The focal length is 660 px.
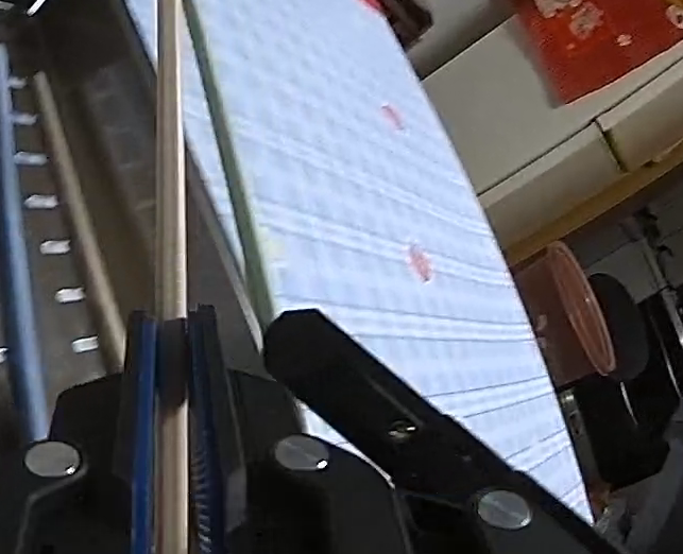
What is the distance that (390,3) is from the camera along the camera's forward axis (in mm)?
1299

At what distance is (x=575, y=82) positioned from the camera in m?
1.735

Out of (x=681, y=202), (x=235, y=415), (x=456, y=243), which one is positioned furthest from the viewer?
(x=681, y=202)

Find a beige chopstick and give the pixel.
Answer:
[169, 128]

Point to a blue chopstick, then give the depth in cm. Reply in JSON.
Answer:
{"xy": [13, 224], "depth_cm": 17.2}

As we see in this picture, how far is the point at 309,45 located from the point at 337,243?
18.9cm

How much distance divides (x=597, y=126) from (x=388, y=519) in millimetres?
1836

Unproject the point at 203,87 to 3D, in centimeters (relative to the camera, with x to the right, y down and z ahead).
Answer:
(-6.6, -9.3, 30.7)

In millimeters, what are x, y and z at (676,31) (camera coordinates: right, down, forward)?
(981, -614, 1575)

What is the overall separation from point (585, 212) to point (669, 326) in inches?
67.61

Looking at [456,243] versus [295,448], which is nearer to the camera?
[295,448]

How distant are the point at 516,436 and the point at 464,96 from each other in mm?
1646

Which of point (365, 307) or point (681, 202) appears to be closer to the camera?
point (365, 307)

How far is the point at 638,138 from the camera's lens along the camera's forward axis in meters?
1.819

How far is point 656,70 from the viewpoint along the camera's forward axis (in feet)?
5.286

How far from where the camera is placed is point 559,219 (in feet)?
7.045

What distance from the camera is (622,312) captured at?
1329 millimetres

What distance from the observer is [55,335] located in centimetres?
17.5

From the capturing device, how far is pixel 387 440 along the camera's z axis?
0.138 metres
